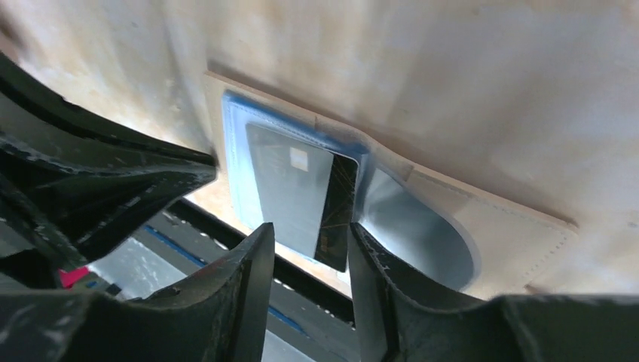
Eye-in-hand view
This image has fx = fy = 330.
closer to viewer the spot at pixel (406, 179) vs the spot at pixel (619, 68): spot at pixel (619, 68)
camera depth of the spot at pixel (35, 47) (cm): 22
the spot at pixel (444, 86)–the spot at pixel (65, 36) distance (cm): 22
